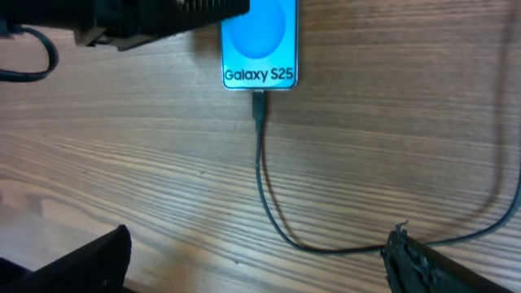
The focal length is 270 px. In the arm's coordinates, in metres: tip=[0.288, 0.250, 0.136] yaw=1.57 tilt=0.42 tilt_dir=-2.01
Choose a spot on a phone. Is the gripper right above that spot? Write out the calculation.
Phone: pixel (259, 33)
Spot straight below the gripper: (322, 146)
Error right in the picture ≈ -0.055 m
Error up in the picture ≈ 0.091 m
Picture right, in the arm's axes = (cos(yaw), sin(yaw)) = (cos(1.57), sin(1.57)) = (0.001, 1.000)
Picture up, in the arm's axes = (-sin(yaw), cos(yaw)) = (-1.000, 0.001)
Move = error right × picture right + error up × picture up = -0.055 × (0.001, 1.000) + 0.091 × (-1.000, 0.001) = (-0.091, -0.055) m
Goal = tip + move = (0.288, 0.250) + (-0.091, -0.055) = (0.197, 0.195) m
Length of the move = √((-0.091)² + (-0.055)²) = 0.106 m
Lined up (within 0.02 m)? 0.106 ≥ 0.02, so no
